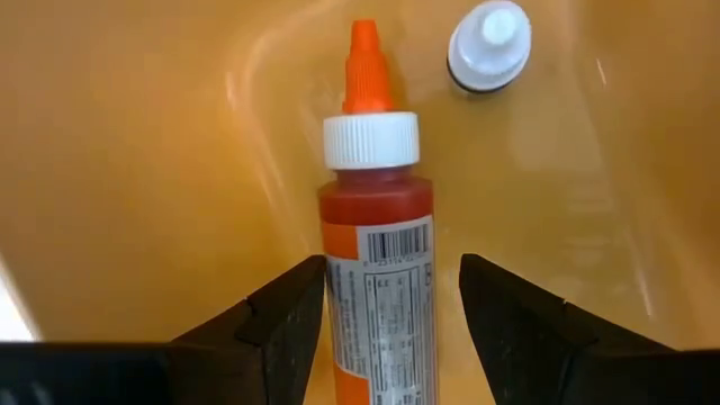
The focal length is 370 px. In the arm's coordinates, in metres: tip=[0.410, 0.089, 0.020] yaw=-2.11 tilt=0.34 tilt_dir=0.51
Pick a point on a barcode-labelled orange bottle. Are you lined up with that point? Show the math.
Barcode-labelled orange bottle: at (375, 243)
Where the gripper would land: (397, 270)
Offset right in the image: about -0.004 m
Offset up in the image: about 0.012 m
Image right, in the arm's axes = (cos(yaw), sin(yaw)) = (cos(-2.11), sin(-2.11)) = (-0.513, -0.858)
Image up, in the arm's axes = (-sin(yaw), cos(yaw)) = (0.858, -0.513)
Move = offset right * image right + offset up * image up = -0.004 * (-0.513, -0.858) + 0.012 * (0.858, -0.513) = (0.012, -0.003) m
Goal = tip + move = (0.410, 0.089) + (0.012, -0.003) = (0.422, 0.086) m
Length of the move = sqrt(0.012^2 + (-0.003)^2) = 0.012 m
Lined up (within 0.02 m)? 0.012 < 0.02, so yes
